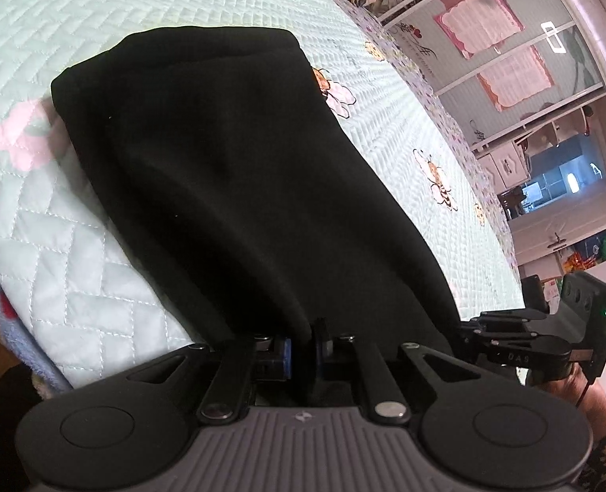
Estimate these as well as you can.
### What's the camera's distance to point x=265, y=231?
140 millimetres

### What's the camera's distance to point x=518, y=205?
3359 millimetres

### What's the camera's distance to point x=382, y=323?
178 millimetres

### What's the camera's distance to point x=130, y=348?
102 millimetres

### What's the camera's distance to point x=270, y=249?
139 millimetres

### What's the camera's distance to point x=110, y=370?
93 millimetres

